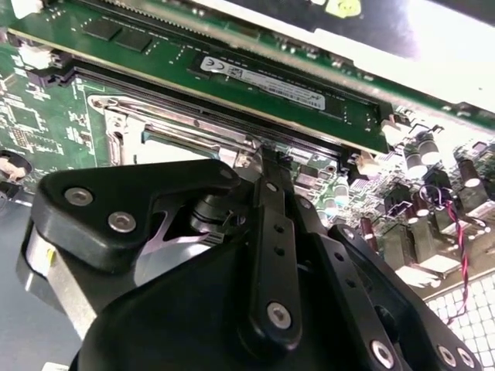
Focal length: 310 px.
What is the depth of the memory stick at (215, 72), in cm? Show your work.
Real size ≈ 12.5 cm
Opposite edges: (51, 17), (380, 127)
Apparent size = √((380 − 51)² + (127 − 17)²) = 347 px
Depth = focal length × real size ÷ apparent size = 310 × 12.5 ÷ 347 = 11.2 cm
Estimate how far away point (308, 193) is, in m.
0.174
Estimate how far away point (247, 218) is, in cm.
10.5
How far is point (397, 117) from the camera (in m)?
0.128
